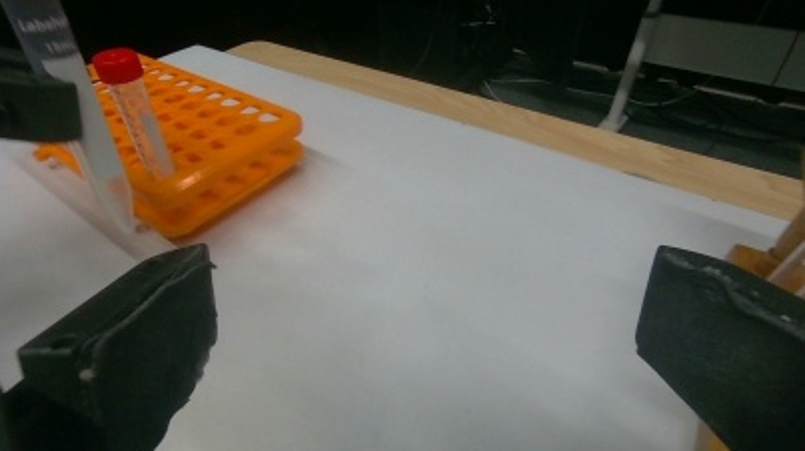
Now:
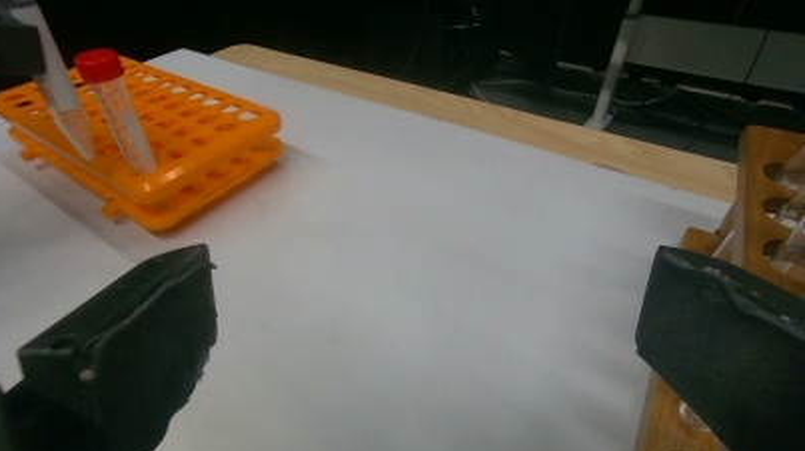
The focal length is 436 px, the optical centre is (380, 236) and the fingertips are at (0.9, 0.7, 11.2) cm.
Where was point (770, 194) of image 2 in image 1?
out of view
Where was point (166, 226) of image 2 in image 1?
[184, 233]
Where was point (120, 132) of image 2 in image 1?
[138, 135]
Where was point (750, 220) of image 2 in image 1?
out of view
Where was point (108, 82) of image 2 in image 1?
[127, 84]
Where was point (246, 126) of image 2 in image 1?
[267, 129]
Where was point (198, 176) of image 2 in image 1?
[217, 181]
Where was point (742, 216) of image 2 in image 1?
out of view
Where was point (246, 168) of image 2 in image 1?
[266, 172]
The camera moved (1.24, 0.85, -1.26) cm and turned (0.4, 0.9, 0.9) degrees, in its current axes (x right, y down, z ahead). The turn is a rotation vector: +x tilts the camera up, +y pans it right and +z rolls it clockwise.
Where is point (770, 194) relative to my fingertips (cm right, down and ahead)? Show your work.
Match in image 1: out of view, so can't triangulate
Depth by eye ≈ 17.8 cm
Right of the camera ≈ 16.1 cm
Down from the camera ≈ -1.7 cm
From the fingertips = (right, down, depth) − fingertips = (16.1, -1.7, 17.8) − (0.9, 0.7, 11.2) = (15.2, -2.4, 6.6) cm
Between the fingers? no
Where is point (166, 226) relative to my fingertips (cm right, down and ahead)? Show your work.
Match in image 1: (184, 233)
Lens distortion: small
Corrected for the turn = (184, 233) rotated by (-0.4, -0.9, -0.9) degrees = (176, 239)
Parallax in y = 239 − 226 = 13 px
Pixels from centre = 239 − 236 = 3 px
Depth = (focal length × move down − pixels from centre × move ahead) / parallax = (436 × 0.85 − 3 × (-1.26)) / 13 = (370.6 − (-3.78)) / 13 = 374.38 / 13 = 28.8 cm
Right of the camera = (x − centre x) × depth / focal length = (166 − 380) × 28.8 / 436 = -14.1 cm
Down from the camera = (y − centre y) × depth / focal length = (226 − 236) × 28.8 / 436 = -0.7 cm
From the fingertips = (right, down, depth) − fingertips = (-14.1, -0.7, 28.8) − (0.9, 0.7, 11.2) = (-15.0, -1.4, 17.6) cm
Between the fingers? no
